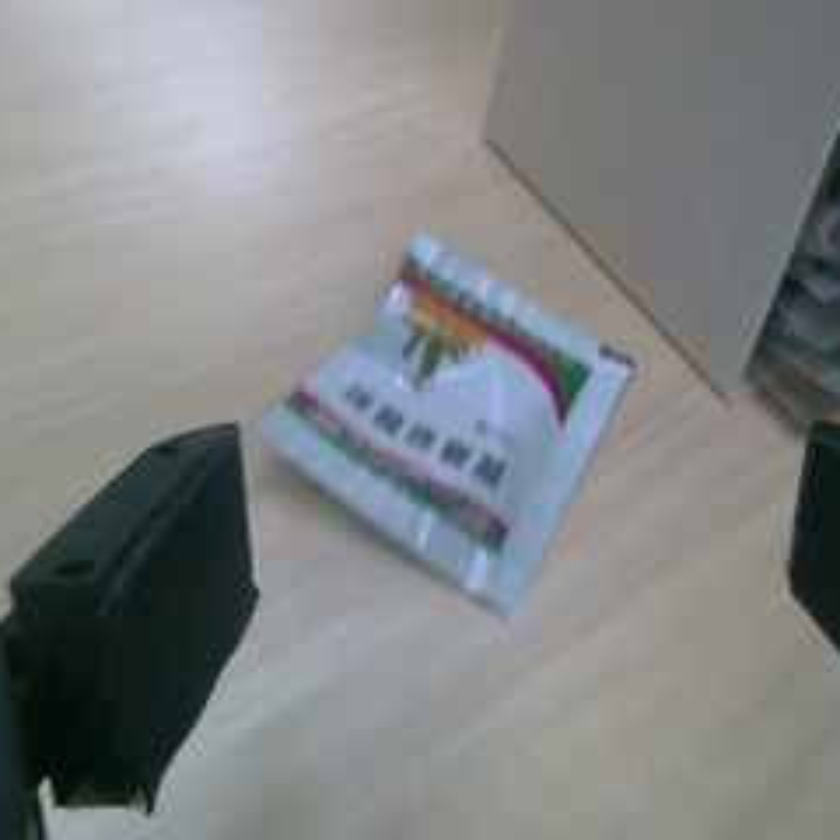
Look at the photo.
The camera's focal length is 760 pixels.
- width (the sachet): 6.7 centimeters
